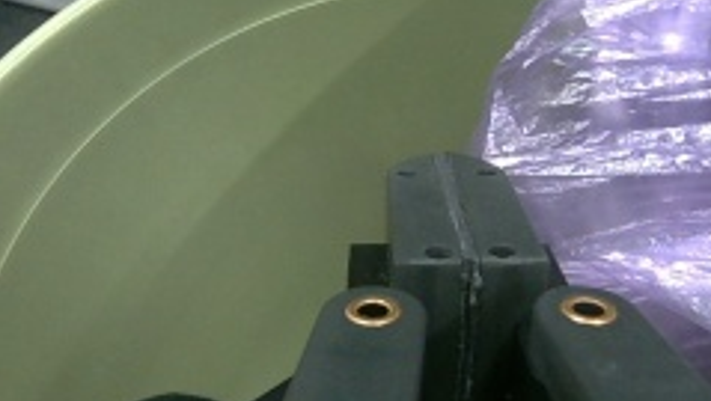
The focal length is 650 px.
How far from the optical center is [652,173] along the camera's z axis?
108 millimetres

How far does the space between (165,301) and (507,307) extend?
0.531 ft

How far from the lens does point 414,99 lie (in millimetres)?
229

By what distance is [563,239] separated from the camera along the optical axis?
4.46 inches

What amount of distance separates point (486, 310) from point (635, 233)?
0.039 metres

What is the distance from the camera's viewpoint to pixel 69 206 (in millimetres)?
192

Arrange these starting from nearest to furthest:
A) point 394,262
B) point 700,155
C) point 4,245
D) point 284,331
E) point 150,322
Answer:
point 394,262
point 700,155
point 4,245
point 150,322
point 284,331

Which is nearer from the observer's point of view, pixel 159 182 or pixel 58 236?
pixel 58 236

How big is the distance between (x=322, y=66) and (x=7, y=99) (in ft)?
0.316

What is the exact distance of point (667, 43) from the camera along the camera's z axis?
0.390 feet

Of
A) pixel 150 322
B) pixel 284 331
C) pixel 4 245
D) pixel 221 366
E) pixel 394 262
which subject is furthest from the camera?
pixel 284 331

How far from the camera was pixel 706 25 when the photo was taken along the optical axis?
12.8 centimetres

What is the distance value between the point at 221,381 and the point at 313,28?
132 millimetres

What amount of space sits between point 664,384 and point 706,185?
0.179 feet

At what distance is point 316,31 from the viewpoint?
0.217 m

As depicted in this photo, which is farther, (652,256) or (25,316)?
(25,316)

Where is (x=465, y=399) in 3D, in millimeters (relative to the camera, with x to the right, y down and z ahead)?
(15, 27, 87)

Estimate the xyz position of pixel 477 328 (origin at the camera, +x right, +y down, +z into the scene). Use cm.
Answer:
(1.6, 1.7, 8.4)

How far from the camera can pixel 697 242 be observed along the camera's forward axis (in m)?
0.100

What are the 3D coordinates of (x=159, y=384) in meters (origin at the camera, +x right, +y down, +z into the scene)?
(-0.064, 0.060, 0.214)

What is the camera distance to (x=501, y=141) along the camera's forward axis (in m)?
0.136
